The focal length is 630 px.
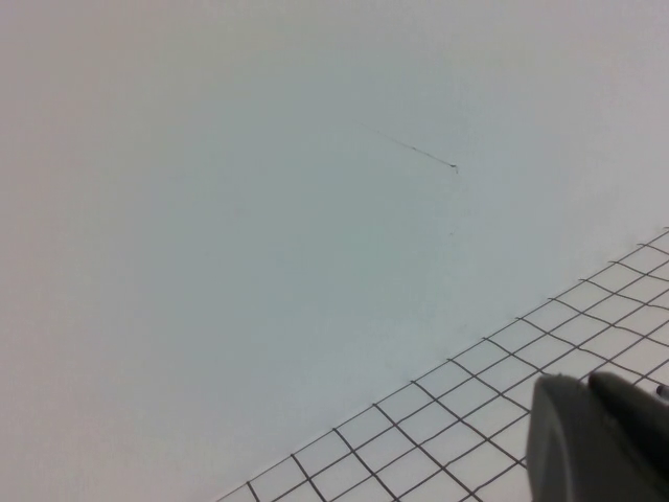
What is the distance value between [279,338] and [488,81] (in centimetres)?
30.6

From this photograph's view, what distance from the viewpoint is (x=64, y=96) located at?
1.421 ft

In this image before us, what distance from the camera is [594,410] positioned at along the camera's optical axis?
94mm

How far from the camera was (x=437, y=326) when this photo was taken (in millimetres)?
661

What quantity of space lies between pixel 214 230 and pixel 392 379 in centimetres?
25.9

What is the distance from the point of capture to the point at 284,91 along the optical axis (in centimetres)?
50.0

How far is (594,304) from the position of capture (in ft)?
2.401

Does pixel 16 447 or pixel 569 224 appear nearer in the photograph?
pixel 16 447

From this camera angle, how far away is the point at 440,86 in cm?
56.7

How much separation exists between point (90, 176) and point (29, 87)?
0.070m

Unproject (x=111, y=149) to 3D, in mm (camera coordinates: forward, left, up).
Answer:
(458, 158, 80)

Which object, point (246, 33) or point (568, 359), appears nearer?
point (246, 33)

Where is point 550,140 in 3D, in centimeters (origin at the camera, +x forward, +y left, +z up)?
(64.8, -22.5, 12.1)

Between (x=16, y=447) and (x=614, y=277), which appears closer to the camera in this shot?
(x=16, y=447)

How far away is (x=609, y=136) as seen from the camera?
2.244 feet

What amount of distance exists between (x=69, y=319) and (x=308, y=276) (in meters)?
0.200

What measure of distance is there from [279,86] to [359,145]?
91 millimetres

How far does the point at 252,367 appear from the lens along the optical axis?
0.570 m

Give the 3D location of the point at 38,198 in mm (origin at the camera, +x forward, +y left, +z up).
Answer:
(448, 206, 43)

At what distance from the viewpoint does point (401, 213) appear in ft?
1.946

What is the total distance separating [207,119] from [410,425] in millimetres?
351
